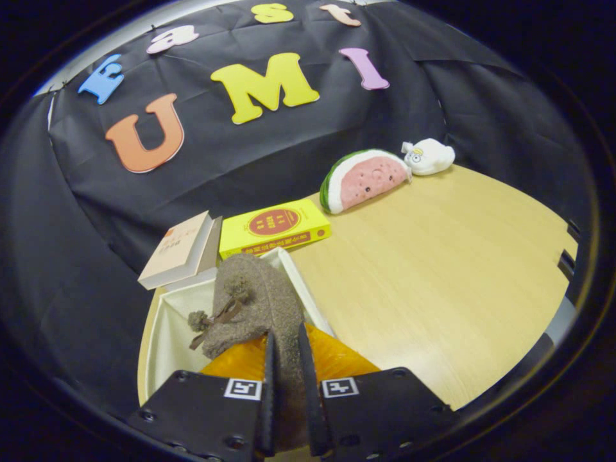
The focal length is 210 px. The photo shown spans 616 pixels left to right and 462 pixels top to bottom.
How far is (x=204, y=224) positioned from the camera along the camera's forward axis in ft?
1.711

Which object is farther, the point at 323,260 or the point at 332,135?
the point at 332,135

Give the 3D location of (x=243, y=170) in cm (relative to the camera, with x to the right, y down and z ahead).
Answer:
(-23.6, -26.1, 71.3)

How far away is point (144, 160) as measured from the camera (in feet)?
1.807

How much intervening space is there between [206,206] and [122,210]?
1.303 feet

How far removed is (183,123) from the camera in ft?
1.794

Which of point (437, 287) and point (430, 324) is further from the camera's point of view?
point (437, 287)

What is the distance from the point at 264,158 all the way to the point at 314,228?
0.423 metres

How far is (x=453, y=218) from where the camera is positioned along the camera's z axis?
1.430 feet

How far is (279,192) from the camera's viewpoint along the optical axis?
2.628ft

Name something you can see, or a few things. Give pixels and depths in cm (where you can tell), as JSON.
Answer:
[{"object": "watermelon-slice plush", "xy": [363, 179], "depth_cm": 54.1}, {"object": "pom-pom tie", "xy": [222, 316]}, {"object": "tan book", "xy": [179, 250], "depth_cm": 40.9}, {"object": "open white storage box", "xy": [167, 333], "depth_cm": 19.4}, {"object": "small white plush toy", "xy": [430, 157], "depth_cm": 56.3}, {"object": "grey-brown suede shoe", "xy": [260, 302]}]

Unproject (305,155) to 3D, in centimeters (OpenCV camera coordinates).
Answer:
(-0.4, -33.9, 76.2)

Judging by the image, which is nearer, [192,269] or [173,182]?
[192,269]

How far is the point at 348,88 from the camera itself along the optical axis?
0.652 meters

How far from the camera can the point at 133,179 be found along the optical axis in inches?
22.12

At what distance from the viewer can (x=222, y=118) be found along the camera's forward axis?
59.3 centimetres

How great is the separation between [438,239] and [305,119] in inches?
25.98

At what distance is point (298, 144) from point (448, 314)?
0.766m
